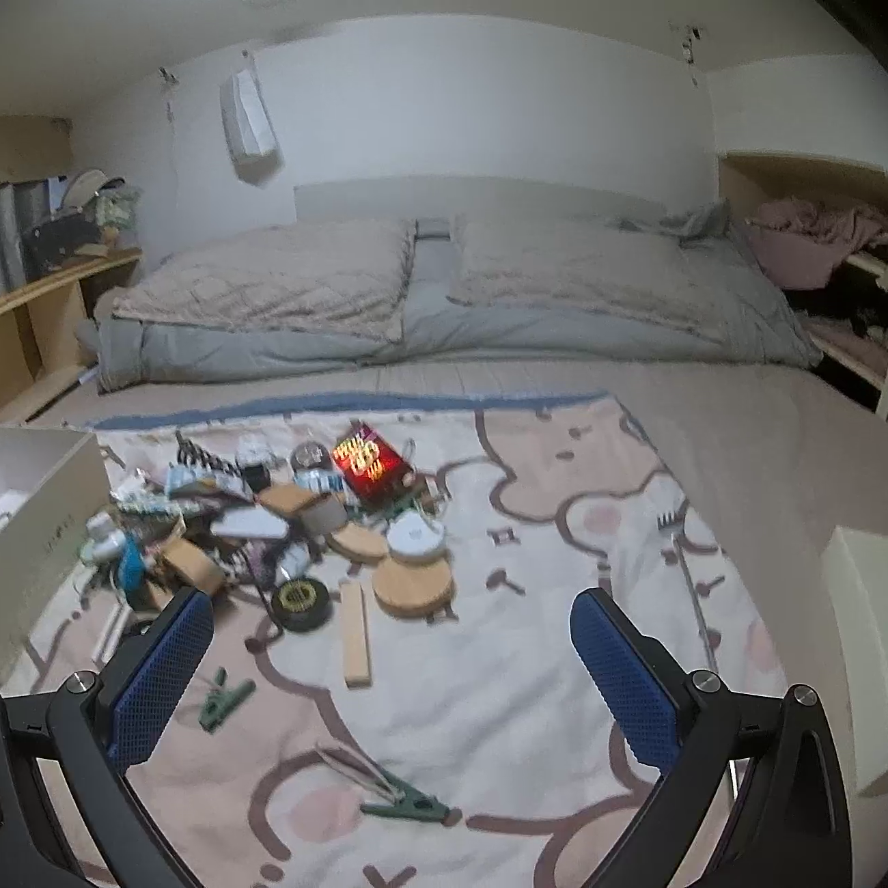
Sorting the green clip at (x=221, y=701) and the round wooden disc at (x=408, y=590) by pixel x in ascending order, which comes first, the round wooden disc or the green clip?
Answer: the green clip
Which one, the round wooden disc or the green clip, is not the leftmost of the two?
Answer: the round wooden disc
